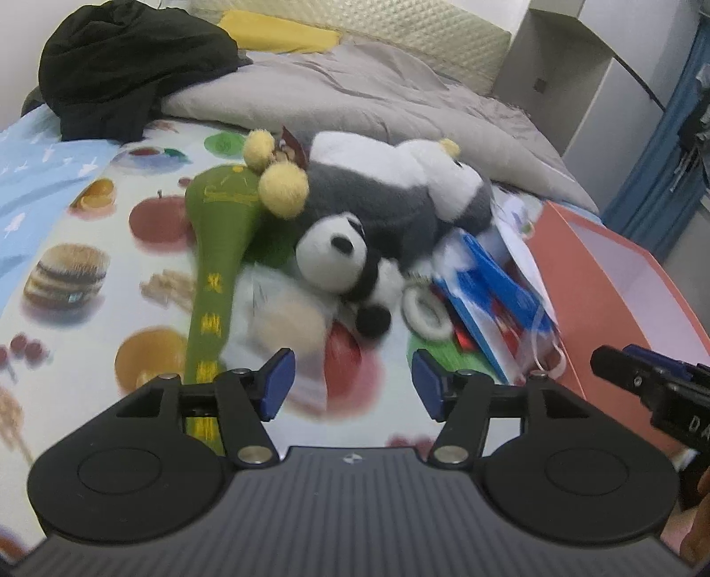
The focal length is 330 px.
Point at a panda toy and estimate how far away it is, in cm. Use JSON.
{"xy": [333, 255], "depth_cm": 24.6}
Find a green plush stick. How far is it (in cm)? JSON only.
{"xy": [222, 205], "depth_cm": 28.9}
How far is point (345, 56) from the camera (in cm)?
91.0
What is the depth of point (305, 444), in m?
0.204
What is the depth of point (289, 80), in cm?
66.3
